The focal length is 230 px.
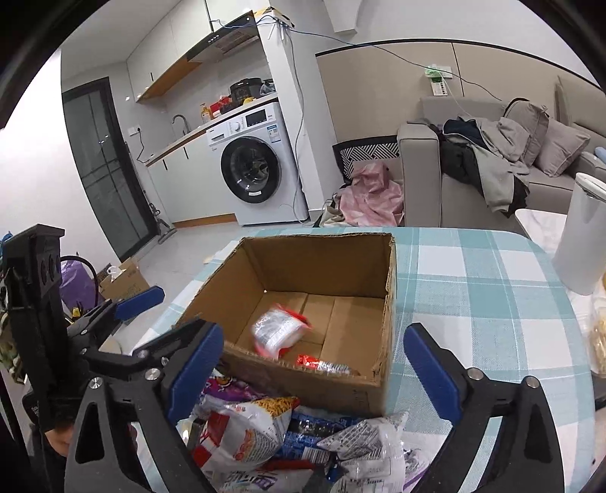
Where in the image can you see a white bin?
(583, 235)

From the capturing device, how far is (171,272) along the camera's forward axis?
5.289 ft

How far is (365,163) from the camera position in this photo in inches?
67.27

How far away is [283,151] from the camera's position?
54.50 inches

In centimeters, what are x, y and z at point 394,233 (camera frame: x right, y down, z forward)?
(16.3, -5.8, 44.7)

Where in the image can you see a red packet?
[322,365]

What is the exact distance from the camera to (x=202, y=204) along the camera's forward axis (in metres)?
2.03

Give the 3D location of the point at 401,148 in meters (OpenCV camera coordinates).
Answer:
(0.419, -0.546, 0.962)

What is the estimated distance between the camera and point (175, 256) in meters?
1.83

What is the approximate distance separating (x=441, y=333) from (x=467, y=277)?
0.12 m

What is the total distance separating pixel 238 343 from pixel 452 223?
1207mm

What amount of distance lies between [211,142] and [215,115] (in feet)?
1.26

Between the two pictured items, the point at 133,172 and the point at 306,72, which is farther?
the point at 133,172

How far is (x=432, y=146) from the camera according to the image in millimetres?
888

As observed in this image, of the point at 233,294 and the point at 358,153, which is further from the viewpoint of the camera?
the point at 358,153

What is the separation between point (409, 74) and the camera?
1.25m

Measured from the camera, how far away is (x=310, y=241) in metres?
0.27

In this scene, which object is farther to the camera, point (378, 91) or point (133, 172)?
point (133, 172)

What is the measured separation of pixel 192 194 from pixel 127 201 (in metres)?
0.89
